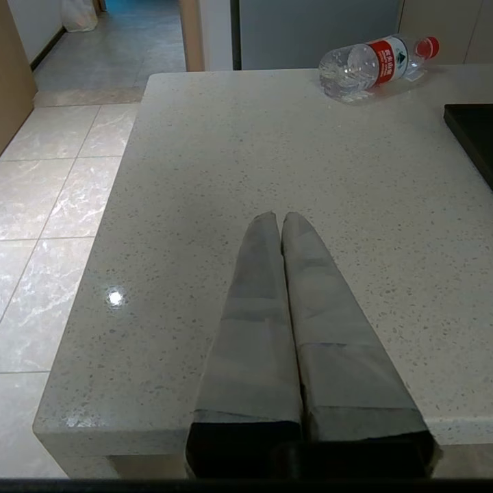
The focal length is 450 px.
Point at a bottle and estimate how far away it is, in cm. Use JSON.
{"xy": [361, 66], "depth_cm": 65.4}
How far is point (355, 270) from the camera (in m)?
0.402
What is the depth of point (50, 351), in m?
1.406
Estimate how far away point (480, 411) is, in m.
0.298
